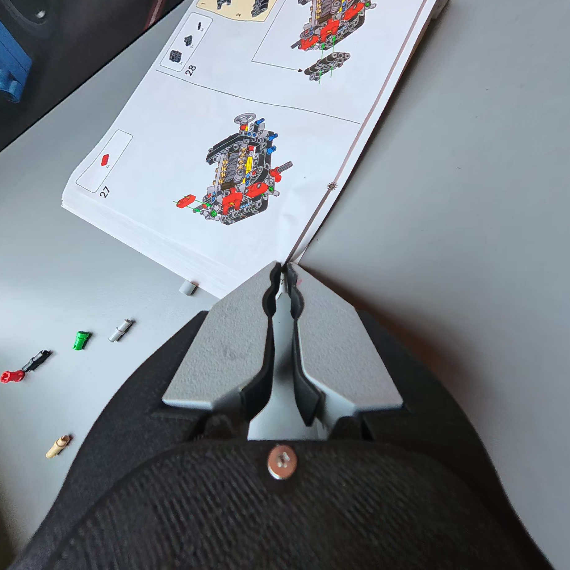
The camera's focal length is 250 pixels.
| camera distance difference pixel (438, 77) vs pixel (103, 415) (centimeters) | 11.1 |
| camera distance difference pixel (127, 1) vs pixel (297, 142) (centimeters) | 4.5 |
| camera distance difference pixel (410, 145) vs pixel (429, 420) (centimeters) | 10.3 |
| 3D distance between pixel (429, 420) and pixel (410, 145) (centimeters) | 16.7 |
